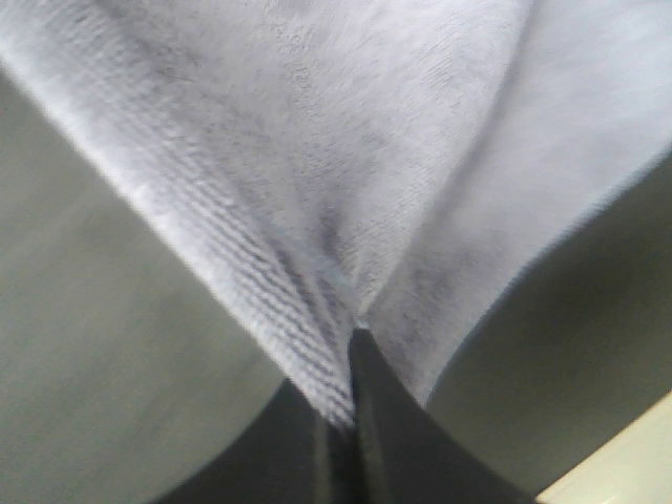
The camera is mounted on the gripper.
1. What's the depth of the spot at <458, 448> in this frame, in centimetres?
I'd say 7.3 centimetres.
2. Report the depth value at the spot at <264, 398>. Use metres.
Somewhere near 0.262 metres.
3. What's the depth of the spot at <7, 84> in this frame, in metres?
Roughly 0.265 metres.
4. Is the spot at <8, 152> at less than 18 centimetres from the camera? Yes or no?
no
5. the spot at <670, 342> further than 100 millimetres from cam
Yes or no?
yes
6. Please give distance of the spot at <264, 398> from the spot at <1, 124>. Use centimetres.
My estimate is 19.0 centimetres.
